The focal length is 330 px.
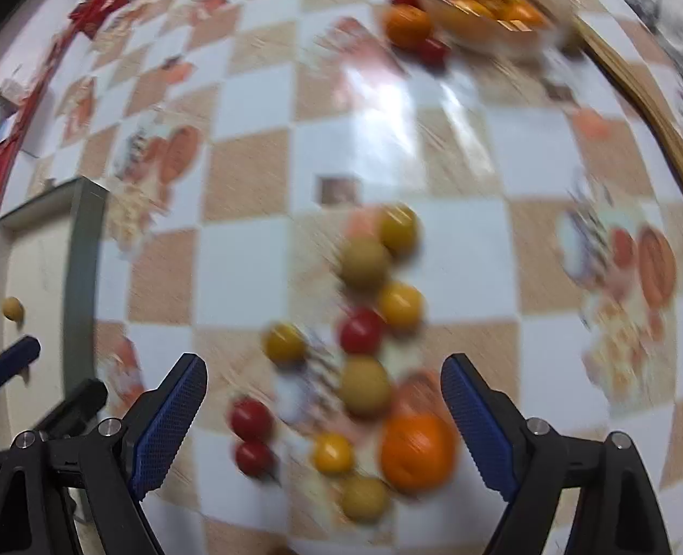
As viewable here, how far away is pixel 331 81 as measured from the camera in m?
0.206

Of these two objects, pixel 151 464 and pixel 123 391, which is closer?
pixel 151 464

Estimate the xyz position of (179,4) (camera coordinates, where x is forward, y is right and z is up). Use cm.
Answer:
(29.0, -20.9, 36.3)

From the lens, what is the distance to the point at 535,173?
167 mm

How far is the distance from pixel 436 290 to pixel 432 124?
0.336 ft

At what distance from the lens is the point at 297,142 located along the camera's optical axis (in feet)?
0.662

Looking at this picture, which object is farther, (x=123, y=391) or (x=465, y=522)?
(x=123, y=391)

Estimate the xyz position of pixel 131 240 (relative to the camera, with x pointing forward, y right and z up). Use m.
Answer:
(0.219, -0.161, 0.028)

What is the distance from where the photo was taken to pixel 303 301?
0.182m

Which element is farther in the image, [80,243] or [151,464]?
[80,243]

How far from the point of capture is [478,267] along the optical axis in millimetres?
166

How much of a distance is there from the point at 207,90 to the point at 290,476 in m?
0.292

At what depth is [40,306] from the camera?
225mm

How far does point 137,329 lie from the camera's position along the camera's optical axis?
0.666ft

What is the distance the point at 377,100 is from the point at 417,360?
0.161m

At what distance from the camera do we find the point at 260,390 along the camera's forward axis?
0.178m

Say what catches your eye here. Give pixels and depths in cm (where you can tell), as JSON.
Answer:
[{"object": "checked tablecloth", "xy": [255, 171], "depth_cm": 20.4}, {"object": "wooden strip", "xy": [677, 160]}]

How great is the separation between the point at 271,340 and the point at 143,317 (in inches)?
4.35
